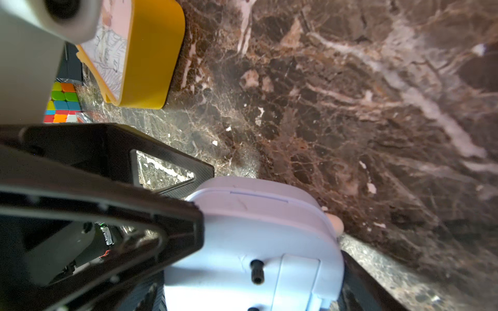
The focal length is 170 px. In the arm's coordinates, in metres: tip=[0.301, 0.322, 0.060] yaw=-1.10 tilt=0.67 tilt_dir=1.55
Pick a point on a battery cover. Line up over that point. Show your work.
Battery cover: pixel (297, 280)
Spot straight below the gripper: (247, 259)
Error right in the image ≈ 0.028 m
Error up in the image ≈ 0.002 m
Image right, in the arm's axes = (cos(yaw), sin(yaw)) = (cos(-1.10), sin(-1.10)) = (0.454, -0.891)
Image up, in the arm's axes = (-sin(yaw), cos(yaw)) = (0.891, 0.454)
Move = error right · image right + error up · image up = 0.028 · (0.454, -0.891) + 0.002 · (0.891, 0.454) = (0.014, -0.024) m
Target = tip + move = (0.301, 0.322) + (0.014, -0.024) = (0.315, 0.298) m
Distance to move = √(0.014² + (-0.024)²) = 0.028 m
Already lined up (within 0.02 m)? 0.028 ≥ 0.02, so no
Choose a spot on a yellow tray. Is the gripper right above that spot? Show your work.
Yellow tray: pixel (150, 58)
Spot straight below the gripper: (247, 259)
Error right in the image ≈ -0.110 m
Error up in the image ≈ 0.120 m
Image right, in the arm's axes = (cos(yaw), sin(yaw)) = (cos(-1.10), sin(-1.10)) = (0.454, -0.891)
Image up, in the arm's axes = (-sin(yaw), cos(yaw)) = (0.891, 0.454)
Move = error right · image right + error up · image up = -0.110 · (0.454, -0.891) + 0.120 · (0.891, 0.454) = (0.057, 0.152) m
Target = tip + move = (0.301, 0.322) + (0.057, 0.152) = (0.358, 0.474) m
Distance to move = √(0.057² + 0.152²) = 0.162 m
Lined up (within 0.02 m)? 0.162 ≥ 0.02, so no
